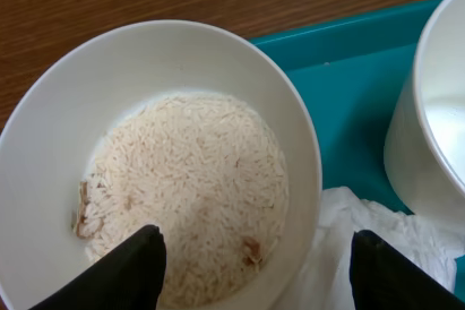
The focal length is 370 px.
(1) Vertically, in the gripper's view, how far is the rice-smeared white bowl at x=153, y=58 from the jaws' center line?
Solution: 0.026 meters up
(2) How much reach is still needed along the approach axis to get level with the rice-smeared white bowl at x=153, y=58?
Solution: 0.077 meters
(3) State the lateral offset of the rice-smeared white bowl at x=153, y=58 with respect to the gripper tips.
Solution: 0.043 meters to the left
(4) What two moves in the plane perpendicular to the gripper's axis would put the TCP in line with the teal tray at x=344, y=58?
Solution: 0.043 meters to the right and 0.017 meters up
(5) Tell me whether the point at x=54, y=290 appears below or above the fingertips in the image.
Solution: below
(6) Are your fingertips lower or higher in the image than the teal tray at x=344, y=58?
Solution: lower
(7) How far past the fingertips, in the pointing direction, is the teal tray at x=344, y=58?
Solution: 0.106 meters
